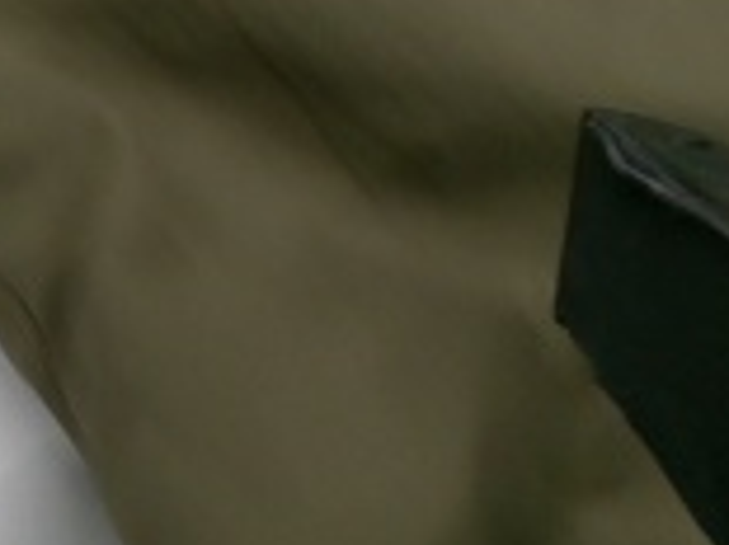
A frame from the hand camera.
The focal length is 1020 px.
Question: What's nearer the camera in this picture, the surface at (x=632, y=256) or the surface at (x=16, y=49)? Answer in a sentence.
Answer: Comparing how far the surface at (x=632, y=256) and the surface at (x=16, y=49) are from the camera, the nearer is the surface at (x=632, y=256).

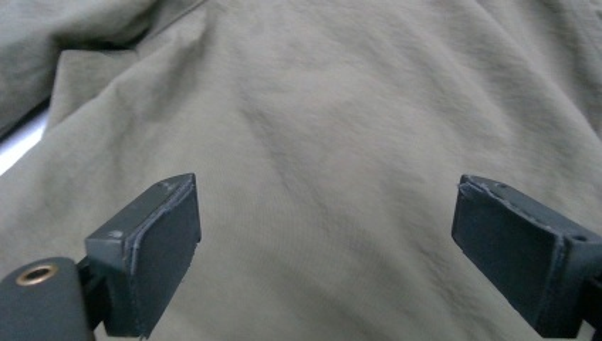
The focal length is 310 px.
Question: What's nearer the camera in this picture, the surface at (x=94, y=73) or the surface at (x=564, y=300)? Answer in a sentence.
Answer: Comparing how far the surface at (x=94, y=73) and the surface at (x=564, y=300) are from the camera, the nearer is the surface at (x=564, y=300).

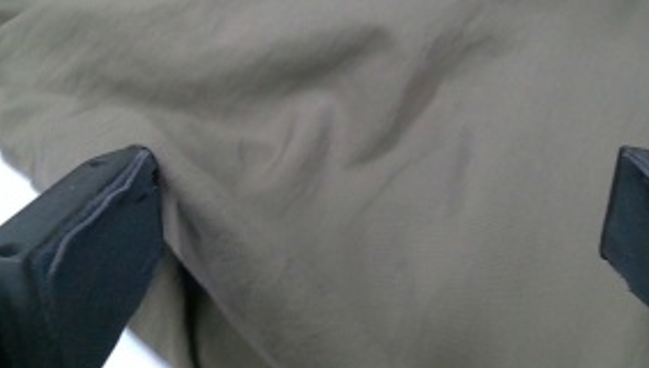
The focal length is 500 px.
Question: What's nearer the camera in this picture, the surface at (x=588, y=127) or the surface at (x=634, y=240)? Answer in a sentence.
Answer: Comparing how far the surface at (x=588, y=127) and the surface at (x=634, y=240) are from the camera, the nearer is the surface at (x=634, y=240).

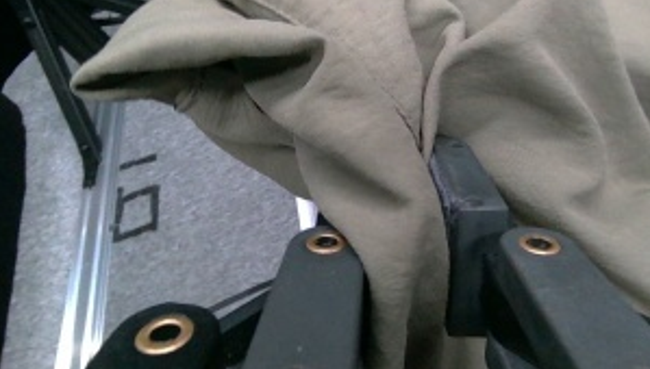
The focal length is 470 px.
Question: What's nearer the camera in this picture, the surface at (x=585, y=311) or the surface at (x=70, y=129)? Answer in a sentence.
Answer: Comparing how far the surface at (x=585, y=311) and the surface at (x=70, y=129) are from the camera, the nearer is the surface at (x=585, y=311).

